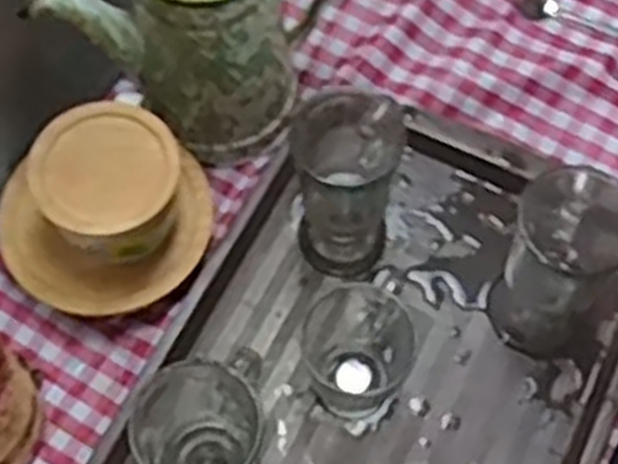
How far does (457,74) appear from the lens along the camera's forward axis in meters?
0.79

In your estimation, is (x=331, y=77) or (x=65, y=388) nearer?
(x=65, y=388)

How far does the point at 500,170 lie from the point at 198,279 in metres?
0.25

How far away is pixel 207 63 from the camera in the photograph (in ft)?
2.18

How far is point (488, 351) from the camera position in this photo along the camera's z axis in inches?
27.88

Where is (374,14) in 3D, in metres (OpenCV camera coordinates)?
(0.054, -0.179, 0.806)

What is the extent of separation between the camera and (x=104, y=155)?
653mm

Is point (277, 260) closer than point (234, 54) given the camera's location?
No

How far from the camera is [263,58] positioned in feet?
2.26

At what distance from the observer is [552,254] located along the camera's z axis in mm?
692

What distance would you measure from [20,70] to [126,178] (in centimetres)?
10.9

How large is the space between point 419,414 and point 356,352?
6.2 cm

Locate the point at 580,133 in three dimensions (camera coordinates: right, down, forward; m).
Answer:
(0.214, -0.078, 0.777)

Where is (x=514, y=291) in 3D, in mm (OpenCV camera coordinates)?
(150, 43, 718)

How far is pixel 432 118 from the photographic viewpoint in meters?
0.77

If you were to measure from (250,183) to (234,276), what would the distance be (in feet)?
0.26

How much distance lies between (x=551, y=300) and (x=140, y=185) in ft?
0.99

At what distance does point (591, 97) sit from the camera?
0.78 m

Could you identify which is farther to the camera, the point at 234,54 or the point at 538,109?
the point at 538,109

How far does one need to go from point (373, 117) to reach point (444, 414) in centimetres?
21.5

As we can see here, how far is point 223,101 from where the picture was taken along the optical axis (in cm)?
70.0
